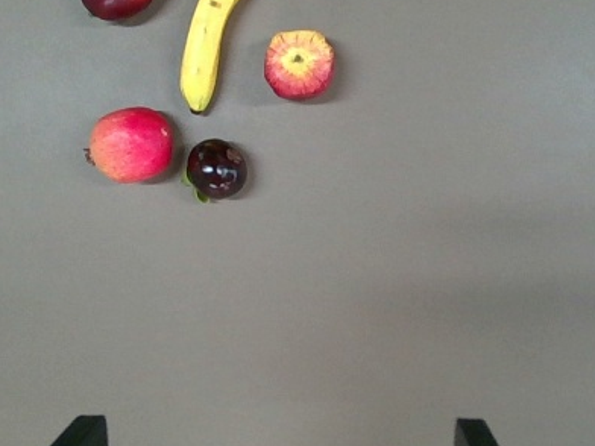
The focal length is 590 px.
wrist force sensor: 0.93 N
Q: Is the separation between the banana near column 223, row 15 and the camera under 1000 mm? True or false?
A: true
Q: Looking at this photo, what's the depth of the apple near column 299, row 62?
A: 548 mm
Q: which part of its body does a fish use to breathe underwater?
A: A fish breathes underwater with its gills.
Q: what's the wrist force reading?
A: 0.93 N
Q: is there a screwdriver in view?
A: No, there's no screwdriver in view.
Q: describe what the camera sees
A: Several pieces of fruit, including a banana and some round red and dark purple ones, sit on a plain grey surface with two dark gripper tips at the bottom edge.
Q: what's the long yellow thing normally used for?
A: eating
